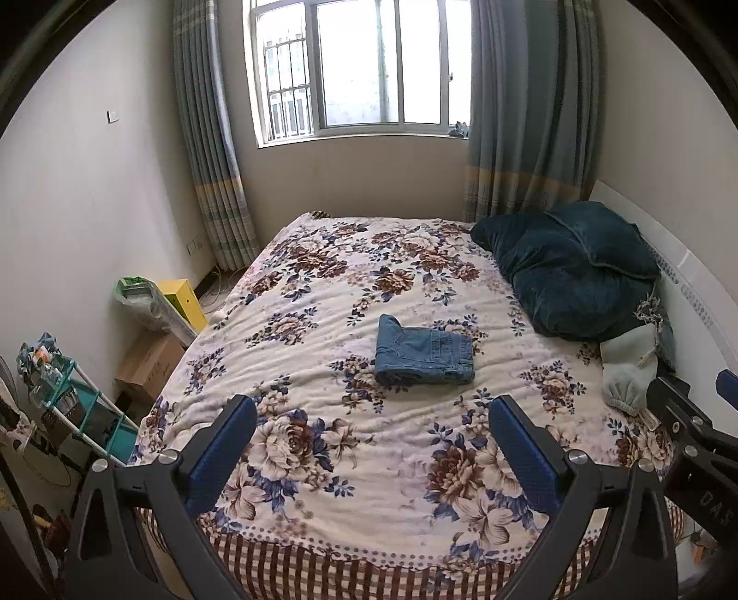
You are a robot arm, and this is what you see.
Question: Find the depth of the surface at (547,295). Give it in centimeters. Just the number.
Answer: 82.7

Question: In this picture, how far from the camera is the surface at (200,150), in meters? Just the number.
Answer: 1.433

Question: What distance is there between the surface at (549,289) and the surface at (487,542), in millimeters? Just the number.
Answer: 796

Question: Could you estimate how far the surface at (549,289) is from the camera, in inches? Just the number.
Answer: 32.8

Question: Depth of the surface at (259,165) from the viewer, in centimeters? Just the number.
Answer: 166.2

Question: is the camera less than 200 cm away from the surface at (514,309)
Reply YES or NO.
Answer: YES

